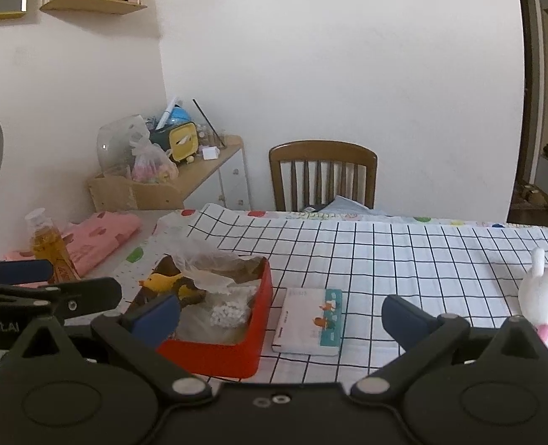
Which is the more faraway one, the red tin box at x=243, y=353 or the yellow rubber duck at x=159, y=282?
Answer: The yellow rubber duck.
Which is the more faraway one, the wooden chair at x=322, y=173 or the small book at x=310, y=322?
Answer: The wooden chair.
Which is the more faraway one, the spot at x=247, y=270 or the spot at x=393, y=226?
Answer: The spot at x=393, y=226.
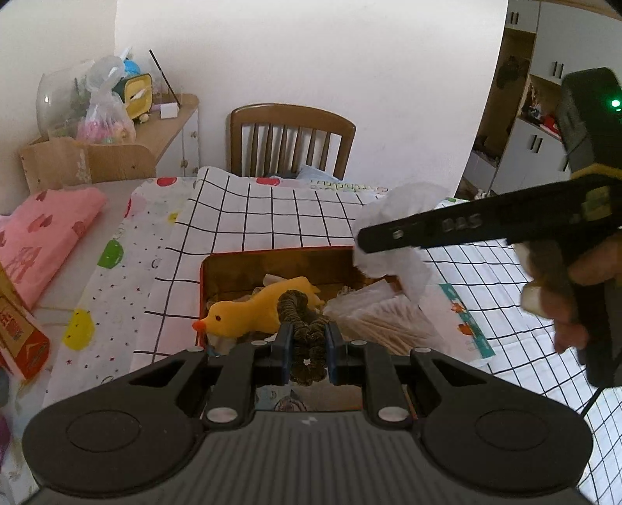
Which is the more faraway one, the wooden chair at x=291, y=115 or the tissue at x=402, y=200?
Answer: The wooden chair.
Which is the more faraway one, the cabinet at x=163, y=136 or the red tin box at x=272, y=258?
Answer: The cabinet.
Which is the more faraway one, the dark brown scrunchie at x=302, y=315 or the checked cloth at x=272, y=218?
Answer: The checked cloth.
